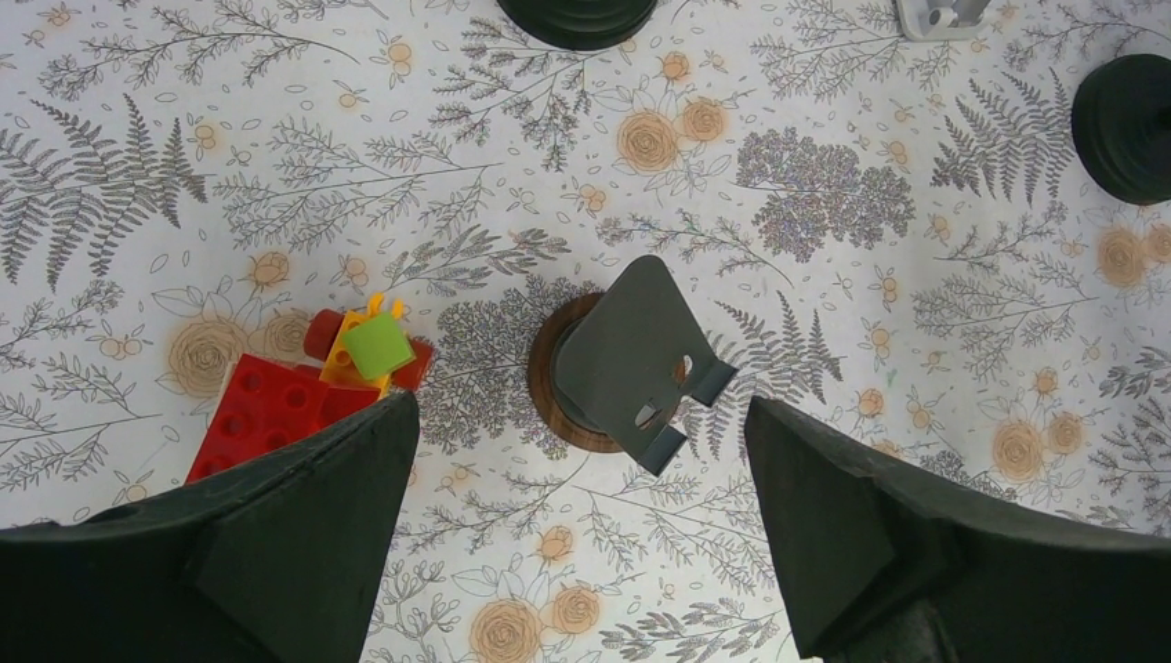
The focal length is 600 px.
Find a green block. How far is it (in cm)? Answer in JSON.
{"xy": [376, 344], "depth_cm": 27.6}
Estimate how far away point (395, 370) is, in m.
0.316
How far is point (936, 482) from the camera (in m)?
0.091
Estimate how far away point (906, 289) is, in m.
0.397
